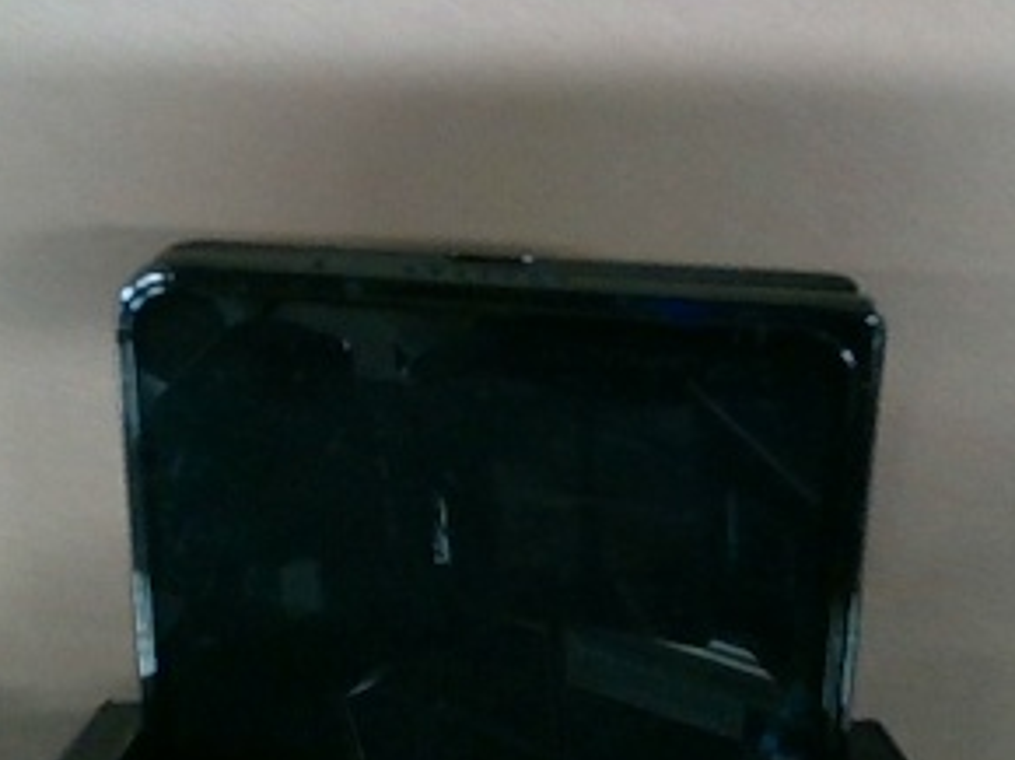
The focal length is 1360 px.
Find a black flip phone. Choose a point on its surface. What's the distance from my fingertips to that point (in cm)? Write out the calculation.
Where the fingertips would meet: pixel (496, 759), depth ≈ 16.4 cm
Black flip phone: pixel (505, 530), depth ≈ 12.7 cm
Ahead = object depth - fingertip depth = 12.7 - 16.4 = -3.7 cm
Right of the fingertips ≈ 0.3 cm
Down from the fingertips ≈ -3.6 cm
Distance = sqrt(ahead^2 + right^2 + down^2) = sqrt((-3.7)^2 + 0.3^2 + (-3.6)^2) = 5.2 cm
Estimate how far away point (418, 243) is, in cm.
14.9
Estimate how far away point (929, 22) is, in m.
0.148
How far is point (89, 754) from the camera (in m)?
0.140
